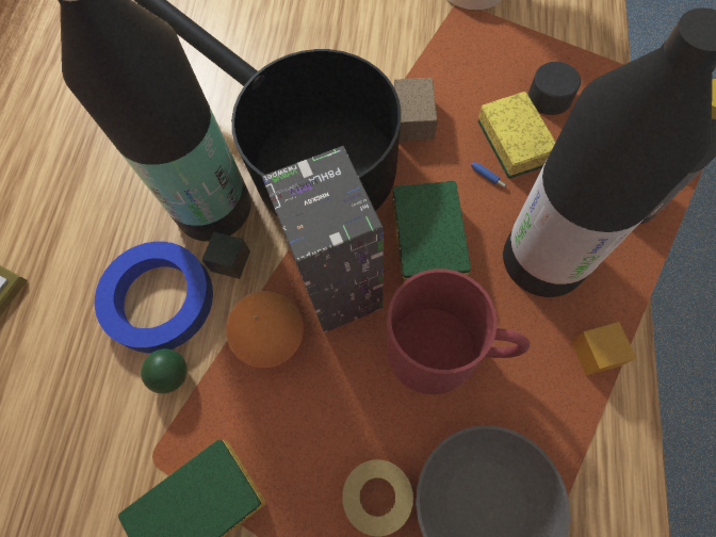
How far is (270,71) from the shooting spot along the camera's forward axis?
22.55 inches

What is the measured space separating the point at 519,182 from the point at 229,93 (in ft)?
1.21

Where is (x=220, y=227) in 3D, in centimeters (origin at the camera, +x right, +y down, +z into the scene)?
(-14.7, -4.4, 57.7)

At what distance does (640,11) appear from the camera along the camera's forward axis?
5.797 ft

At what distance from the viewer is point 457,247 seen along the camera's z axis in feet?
1.77

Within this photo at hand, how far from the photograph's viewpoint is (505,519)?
18.90 inches

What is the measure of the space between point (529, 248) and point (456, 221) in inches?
3.31

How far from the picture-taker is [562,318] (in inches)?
21.63

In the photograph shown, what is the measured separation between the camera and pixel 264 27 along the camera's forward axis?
0.71 meters

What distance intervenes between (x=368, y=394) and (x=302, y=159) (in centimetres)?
27.9

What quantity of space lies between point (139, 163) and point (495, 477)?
1.376 feet

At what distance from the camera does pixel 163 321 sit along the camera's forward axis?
1.863 ft

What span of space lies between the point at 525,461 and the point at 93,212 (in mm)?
530

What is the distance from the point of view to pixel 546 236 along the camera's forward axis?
18.05 inches

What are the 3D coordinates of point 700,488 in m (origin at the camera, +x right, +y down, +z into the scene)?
(0.783, 0.503, 1.237)

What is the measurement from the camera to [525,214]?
0.48 m

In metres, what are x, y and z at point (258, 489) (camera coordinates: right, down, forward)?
(-0.092, 0.204, 0.500)
